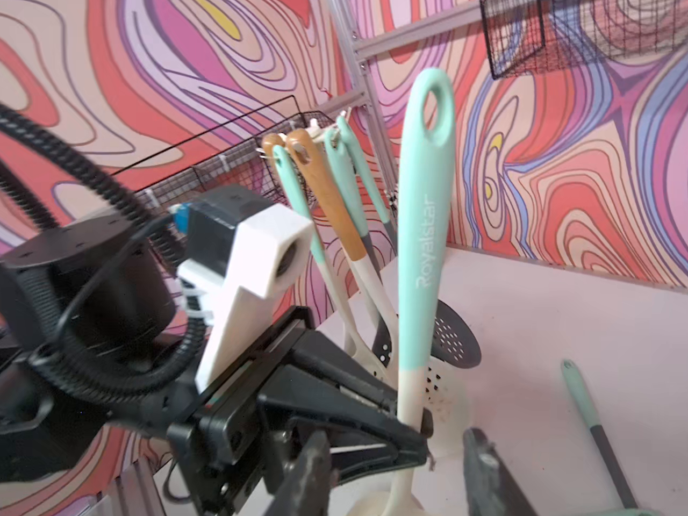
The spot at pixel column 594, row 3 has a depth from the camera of 17.8 in.
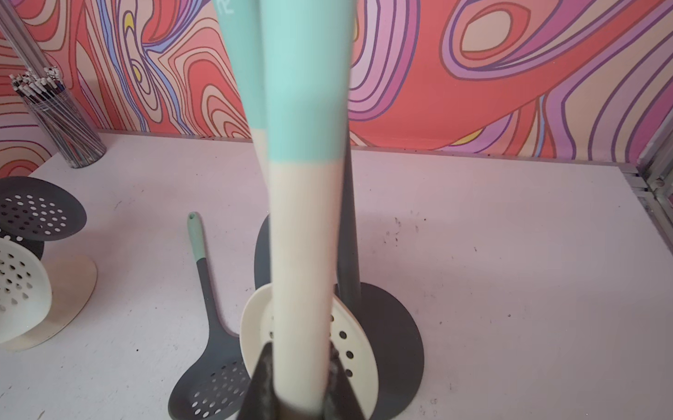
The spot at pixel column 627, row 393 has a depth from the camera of 13.4 in.
